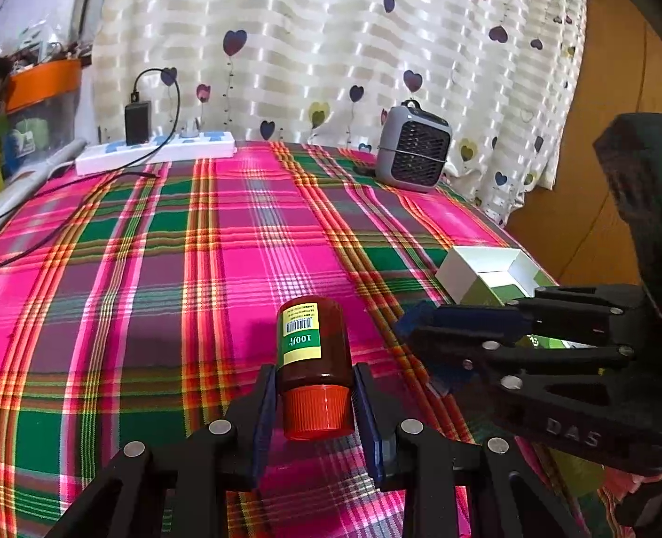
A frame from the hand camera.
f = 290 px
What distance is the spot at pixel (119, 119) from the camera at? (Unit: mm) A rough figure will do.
444 millimeters.

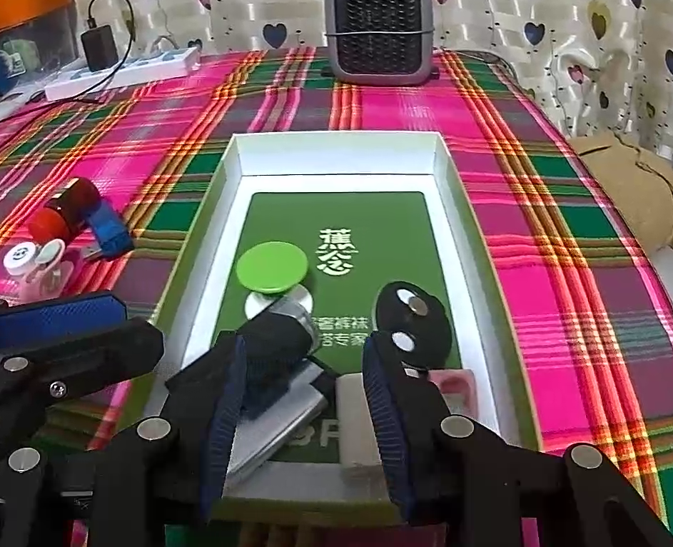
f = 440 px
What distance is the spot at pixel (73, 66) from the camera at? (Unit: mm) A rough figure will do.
747 millimeters.

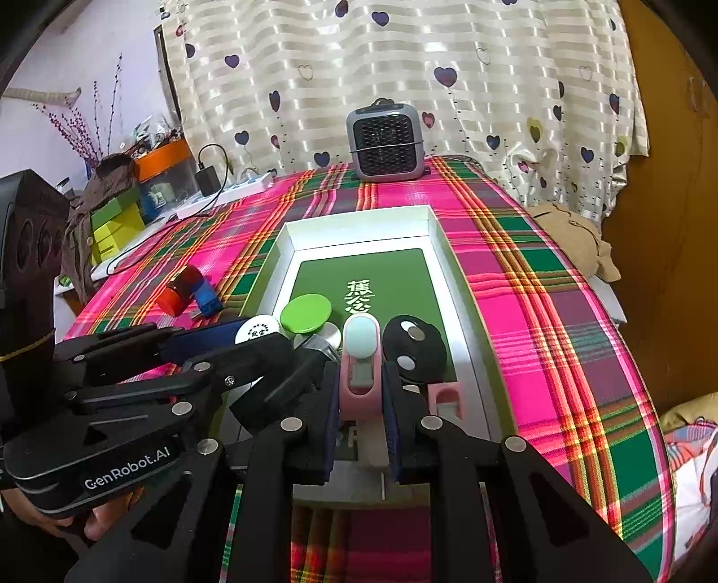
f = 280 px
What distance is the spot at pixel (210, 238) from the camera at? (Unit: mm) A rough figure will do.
391 millimeters.

